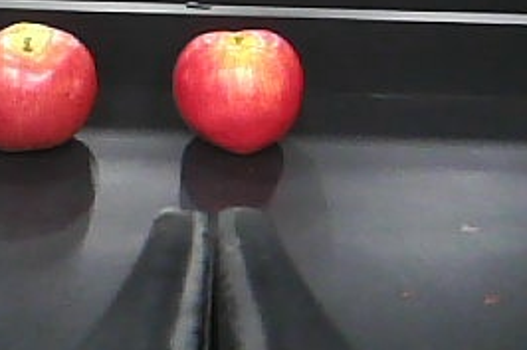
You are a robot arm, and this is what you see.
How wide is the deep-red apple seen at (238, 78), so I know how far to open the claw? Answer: 3.8 in
